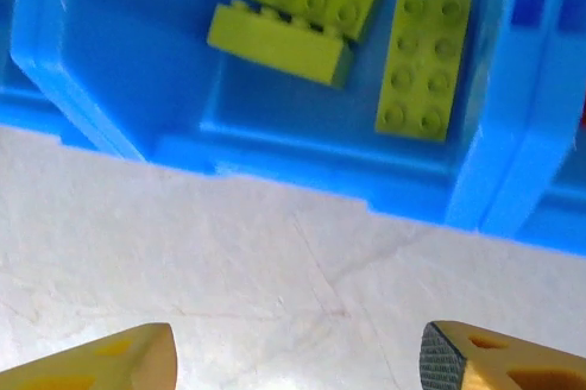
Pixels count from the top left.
Prompt: From the camera's spot, on which side of the lime green brick at pixel column 430, row 21 should I tell someone to look for the eight-stud lime brick at pixel column 303, row 51, right or left?
Response: Left

Prompt: With the origin at the lime green brick at pixel column 430, row 21 and x increasing to the left in the image, is the eight-stud lime brick at pixel column 303, row 51's x coordinate negative or positive?
Response: Positive

